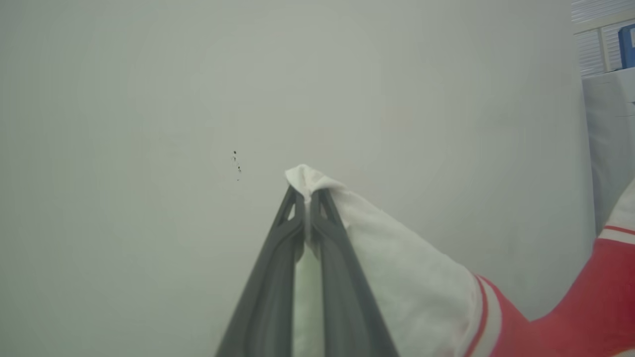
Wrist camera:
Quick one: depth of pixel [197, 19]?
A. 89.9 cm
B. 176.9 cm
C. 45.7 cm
C.
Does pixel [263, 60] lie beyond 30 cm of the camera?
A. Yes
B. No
A.
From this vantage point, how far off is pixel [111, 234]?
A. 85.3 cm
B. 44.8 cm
B.
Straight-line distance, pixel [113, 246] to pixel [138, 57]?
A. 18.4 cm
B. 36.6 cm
B.
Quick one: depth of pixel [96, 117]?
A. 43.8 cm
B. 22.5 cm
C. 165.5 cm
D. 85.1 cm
A.
